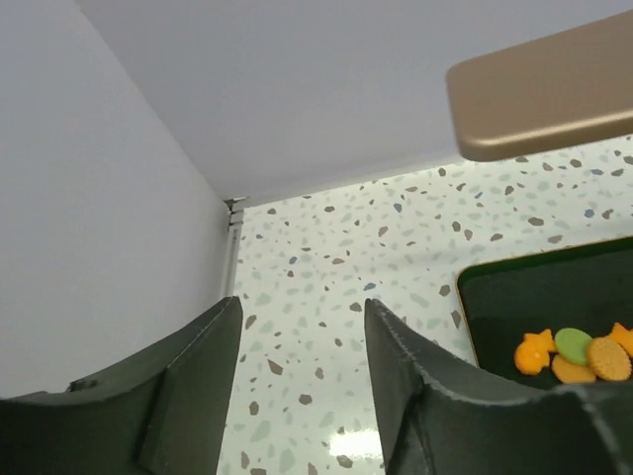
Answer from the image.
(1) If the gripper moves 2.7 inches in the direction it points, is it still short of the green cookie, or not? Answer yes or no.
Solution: yes
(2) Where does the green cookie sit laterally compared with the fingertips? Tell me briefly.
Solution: It comes to 11.8 inches to the right.
